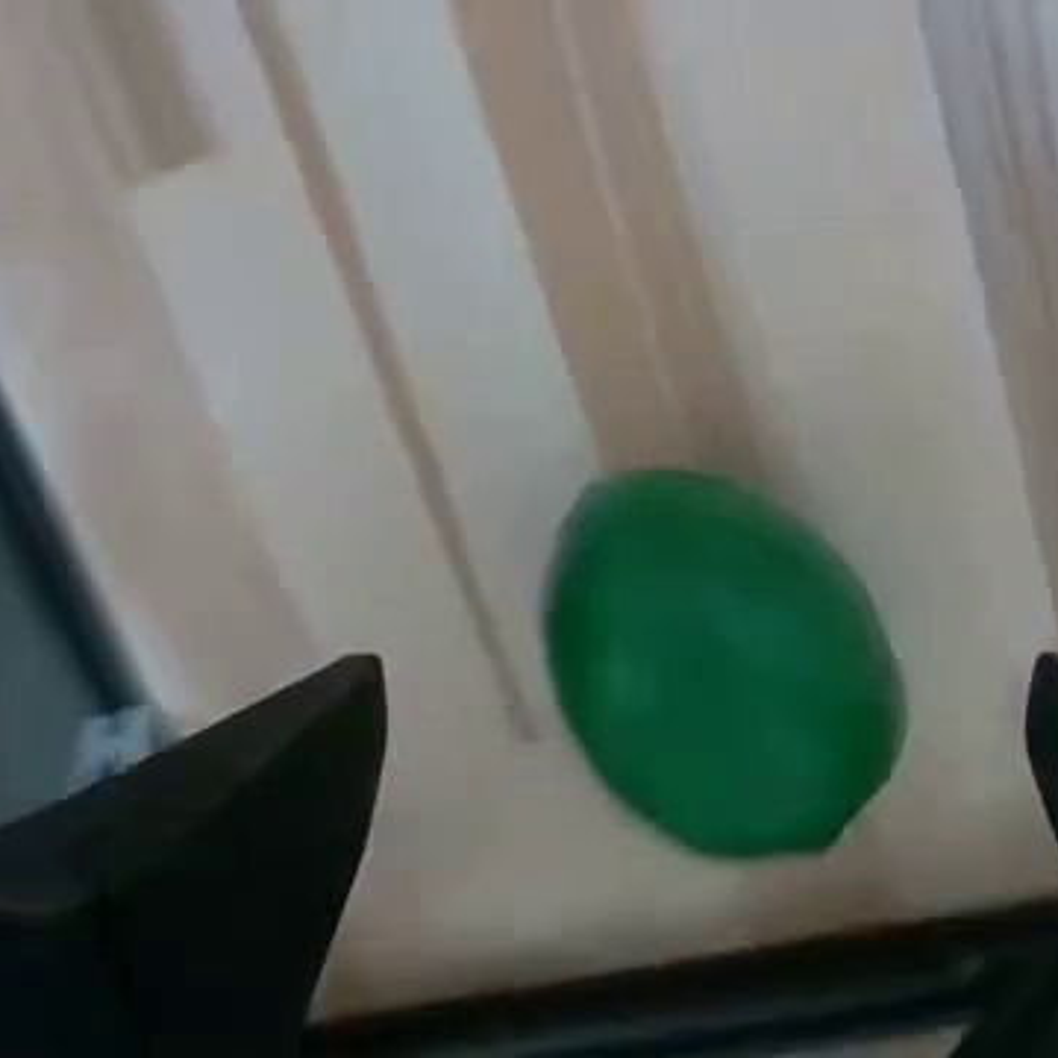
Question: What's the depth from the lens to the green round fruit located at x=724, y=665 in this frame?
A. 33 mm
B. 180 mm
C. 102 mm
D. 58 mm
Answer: B.

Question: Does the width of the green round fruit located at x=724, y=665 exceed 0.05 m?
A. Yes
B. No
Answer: A.

